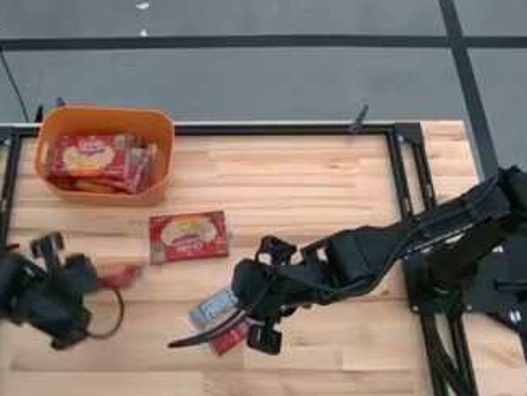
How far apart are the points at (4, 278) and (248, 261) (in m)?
0.337
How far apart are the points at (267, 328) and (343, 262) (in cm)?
17.2
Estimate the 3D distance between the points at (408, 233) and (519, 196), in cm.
16.5
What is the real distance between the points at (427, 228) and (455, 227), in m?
0.032
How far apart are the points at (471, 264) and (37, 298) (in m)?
0.702
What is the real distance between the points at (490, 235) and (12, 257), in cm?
68.4
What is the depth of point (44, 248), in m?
0.830
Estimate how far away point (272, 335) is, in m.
0.763
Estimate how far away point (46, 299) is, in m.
0.705
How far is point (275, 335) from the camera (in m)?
0.766
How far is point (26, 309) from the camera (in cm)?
69.0
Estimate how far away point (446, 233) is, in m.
0.639
